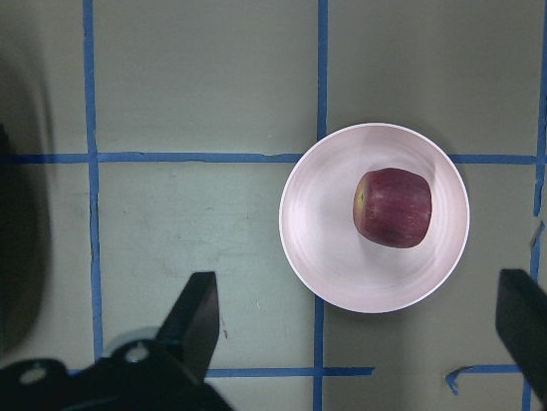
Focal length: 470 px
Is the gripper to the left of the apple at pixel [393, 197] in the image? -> Yes.
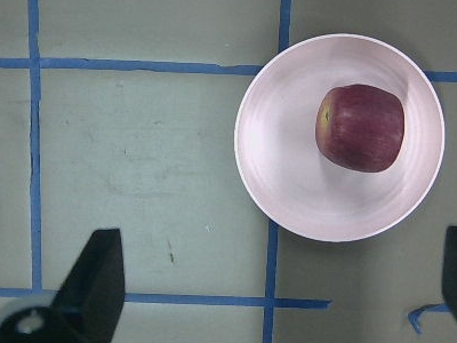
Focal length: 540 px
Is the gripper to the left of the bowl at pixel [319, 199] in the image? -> Yes.
